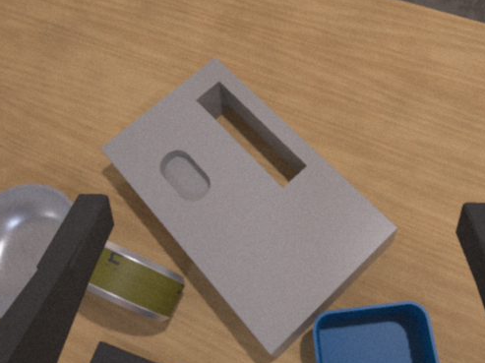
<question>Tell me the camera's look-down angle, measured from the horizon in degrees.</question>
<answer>67°</answer>
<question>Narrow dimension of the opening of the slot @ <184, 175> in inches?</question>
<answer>1.1 inches</answer>
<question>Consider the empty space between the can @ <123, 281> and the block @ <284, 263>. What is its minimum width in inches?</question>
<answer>0.5 inches</answer>
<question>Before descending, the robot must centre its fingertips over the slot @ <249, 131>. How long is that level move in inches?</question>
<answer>5.8 inches</answer>
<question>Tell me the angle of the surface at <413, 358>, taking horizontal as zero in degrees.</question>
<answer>0°</answer>
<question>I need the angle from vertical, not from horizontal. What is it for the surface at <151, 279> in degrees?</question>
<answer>44°</answer>
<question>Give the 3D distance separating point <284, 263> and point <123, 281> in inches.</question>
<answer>4.5 inches</answer>
